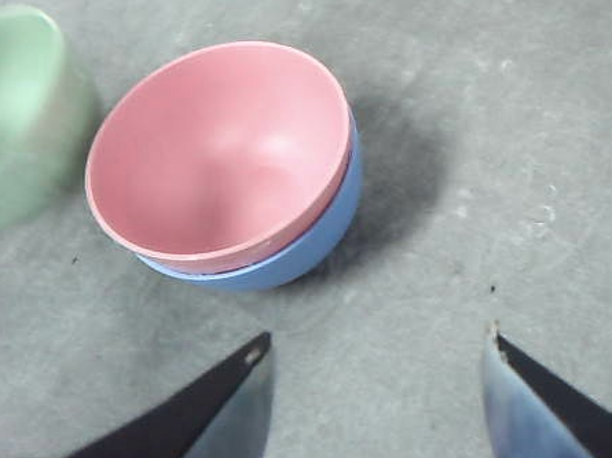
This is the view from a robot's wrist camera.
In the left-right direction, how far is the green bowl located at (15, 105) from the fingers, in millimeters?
Left 268 millimeters.

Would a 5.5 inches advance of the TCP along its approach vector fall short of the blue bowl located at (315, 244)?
Yes.

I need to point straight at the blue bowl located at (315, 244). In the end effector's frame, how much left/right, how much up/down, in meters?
Left 0.033 meters / down 0.055 meters.

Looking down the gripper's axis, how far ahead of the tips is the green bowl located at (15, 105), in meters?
Roughly 0.349 meters.

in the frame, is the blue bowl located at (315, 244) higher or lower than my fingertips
Higher.

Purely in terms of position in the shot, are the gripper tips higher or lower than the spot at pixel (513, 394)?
Higher.

